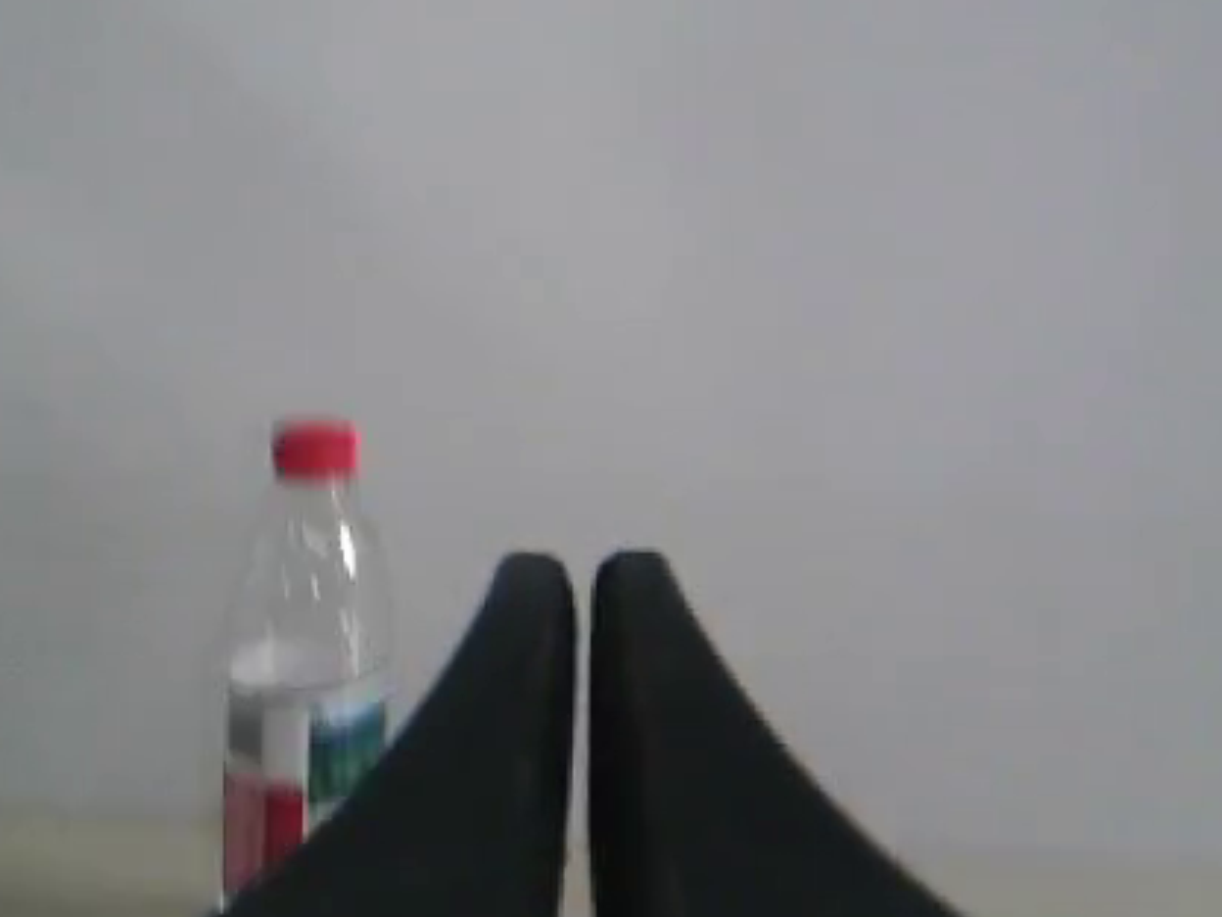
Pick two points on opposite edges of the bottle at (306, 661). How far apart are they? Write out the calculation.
Physical size ≈ 6.3 cm
Endpoints: (227, 659), (385, 663)
Size in pixels = √((385 − 227)² + (663 − 659)²) = 158 px
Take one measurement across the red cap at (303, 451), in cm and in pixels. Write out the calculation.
Physical size ≈ 3.2 cm
Endpoints: (274, 451), (356, 451)
Size in pixels = 356 − 274 = 82 px
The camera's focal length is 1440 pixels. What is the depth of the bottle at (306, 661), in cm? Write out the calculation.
Depth = focal length × physical size ÷ size in pixels = 1440 × 6.3 ÷ 158 = 57.4 cm
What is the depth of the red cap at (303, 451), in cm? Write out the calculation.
Depth = focal length × physical size ÷ size in pixels = 1440 × 3.2 ÷ 82 = 56.2 cm
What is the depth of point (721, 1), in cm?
65.5
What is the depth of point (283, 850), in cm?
57.0
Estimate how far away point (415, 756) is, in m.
0.08
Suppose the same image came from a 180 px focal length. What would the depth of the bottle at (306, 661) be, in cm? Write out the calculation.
Depth = focal length × physical size ÷ size in pixels = 180 × 6.3 ÷ 158 = 7.2 cm
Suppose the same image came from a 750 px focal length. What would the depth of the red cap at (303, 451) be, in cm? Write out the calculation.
Depth = focal length × physical size ÷ size in pixels = 750 × 3.2 ÷ 82 = 29.3 cm
